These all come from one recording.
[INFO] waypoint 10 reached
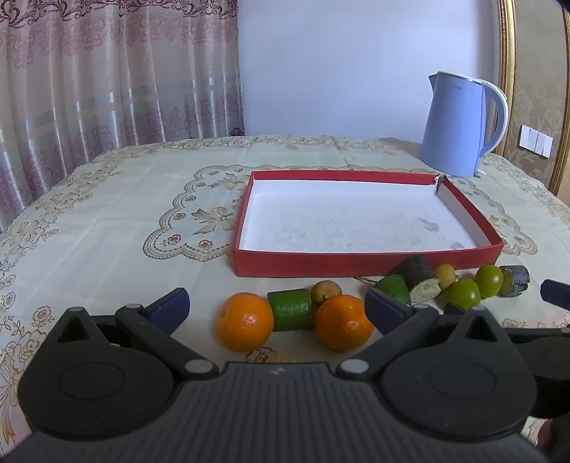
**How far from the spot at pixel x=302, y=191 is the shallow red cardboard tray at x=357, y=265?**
18.3 centimeters.

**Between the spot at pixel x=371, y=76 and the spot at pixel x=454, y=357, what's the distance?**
120.9 centimeters.

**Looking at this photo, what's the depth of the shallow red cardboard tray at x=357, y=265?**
24.0 centimeters.

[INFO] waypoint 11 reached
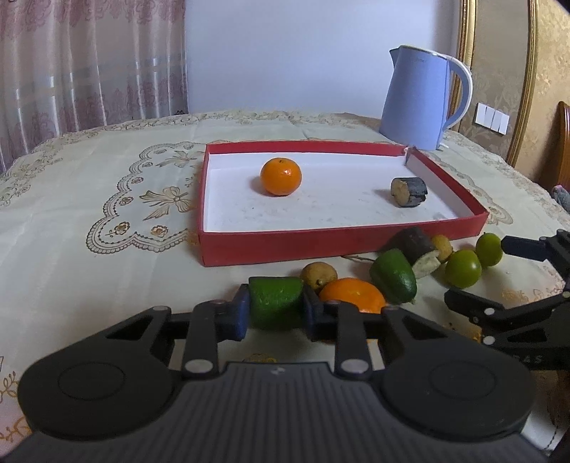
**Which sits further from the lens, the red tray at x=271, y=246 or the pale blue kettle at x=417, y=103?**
The pale blue kettle.

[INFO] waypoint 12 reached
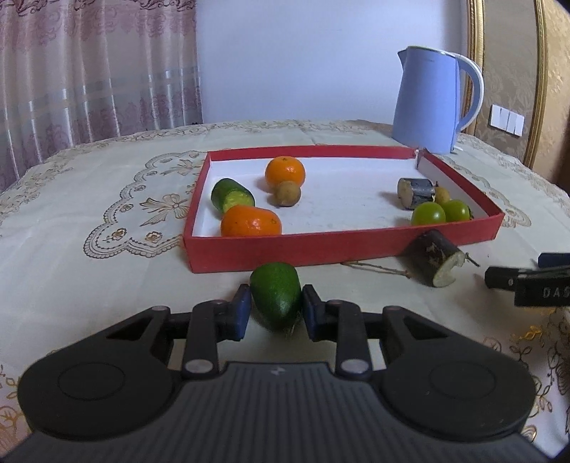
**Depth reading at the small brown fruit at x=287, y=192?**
25.6 centimeters.

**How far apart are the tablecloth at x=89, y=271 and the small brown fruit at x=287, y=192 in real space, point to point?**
19.9 centimeters.

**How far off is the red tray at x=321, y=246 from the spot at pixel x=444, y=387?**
14.4 centimeters.

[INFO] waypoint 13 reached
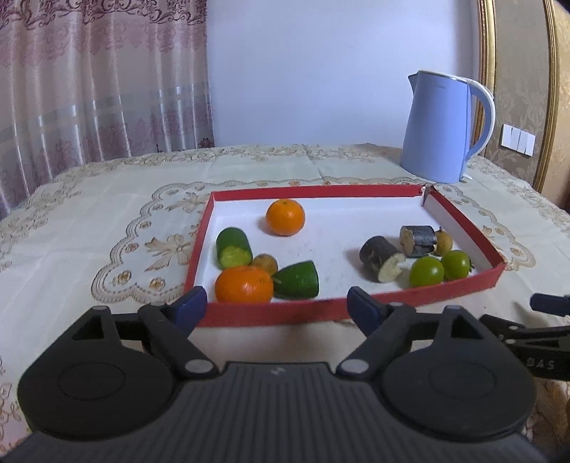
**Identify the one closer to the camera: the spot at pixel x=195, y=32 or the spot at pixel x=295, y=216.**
The spot at pixel x=295, y=216.

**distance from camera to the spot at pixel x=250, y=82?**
111.1 centimeters.

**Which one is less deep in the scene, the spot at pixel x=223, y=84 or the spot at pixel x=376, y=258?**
The spot at pixel x=376, y=258.

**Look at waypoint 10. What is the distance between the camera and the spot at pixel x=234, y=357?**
17.9 centimeters.

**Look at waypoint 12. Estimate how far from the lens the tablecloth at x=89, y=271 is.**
18.5 centimeters.

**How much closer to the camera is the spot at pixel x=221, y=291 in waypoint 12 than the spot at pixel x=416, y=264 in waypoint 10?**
4.1 centimeters.

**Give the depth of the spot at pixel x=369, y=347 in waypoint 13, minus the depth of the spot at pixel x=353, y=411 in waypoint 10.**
2.4 centimeters.

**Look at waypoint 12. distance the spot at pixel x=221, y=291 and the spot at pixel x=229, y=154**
20.4 centimeters.

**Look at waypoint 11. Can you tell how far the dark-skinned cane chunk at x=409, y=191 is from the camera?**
27.6 centimeters.

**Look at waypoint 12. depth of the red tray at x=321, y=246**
18.7 centimeters.

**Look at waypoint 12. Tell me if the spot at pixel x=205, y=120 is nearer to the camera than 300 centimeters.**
Yep.

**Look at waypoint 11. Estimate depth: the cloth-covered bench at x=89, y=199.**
26.9 centimeters.

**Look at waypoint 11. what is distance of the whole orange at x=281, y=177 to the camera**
27.2 centimeters.

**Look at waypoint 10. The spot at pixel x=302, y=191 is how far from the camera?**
39.6 centimeters.

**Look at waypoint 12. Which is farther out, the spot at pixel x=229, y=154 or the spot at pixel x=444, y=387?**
The spot at pixel x=229, y=154.

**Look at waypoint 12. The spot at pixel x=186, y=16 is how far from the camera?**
94.7 centimeters.

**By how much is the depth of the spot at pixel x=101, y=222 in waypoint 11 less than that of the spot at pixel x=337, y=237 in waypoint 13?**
6.7 centimeters.

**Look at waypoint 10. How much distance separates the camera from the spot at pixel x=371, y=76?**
97.8 centimeters.

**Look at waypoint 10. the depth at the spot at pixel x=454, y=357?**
5.4 centimeters.

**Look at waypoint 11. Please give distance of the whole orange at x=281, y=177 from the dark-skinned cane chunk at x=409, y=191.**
14.9 centimeters.

